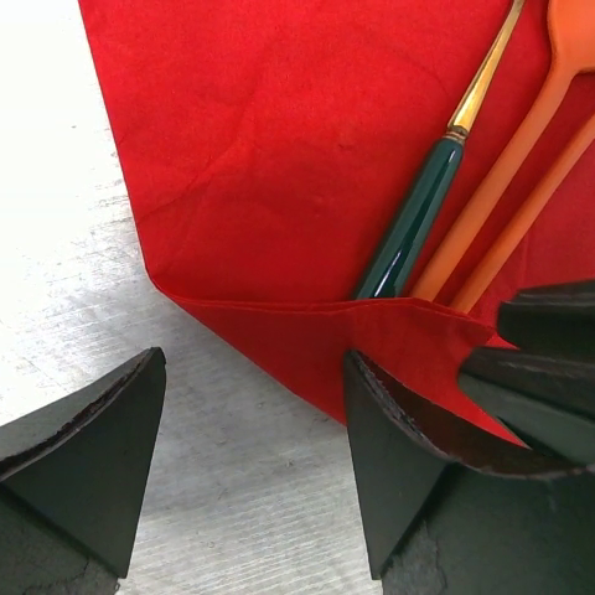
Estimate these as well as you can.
**Question:** How far left or right of the fingertips is the orange spoon at pixel <594, 34> (centimeters)?
**Answer:** 10.3 centimetres to the right

**Question:** Check whether the gold shaft at pixel <462, 120> lies right of the TCP. Answer yes or no.
**Answer:** yes

**Question:** Along the approach vector, what's the offset from the TCP to the gold shaft at pixel <462, 120> (centimeters)?
**Answer:** 5.8 centimetres

**Question:** What's the along-axis gap between the gripper tips and the orange spoon at pixel <594, 34> (centimeters)?
**Answer:** 7.7 centimetres

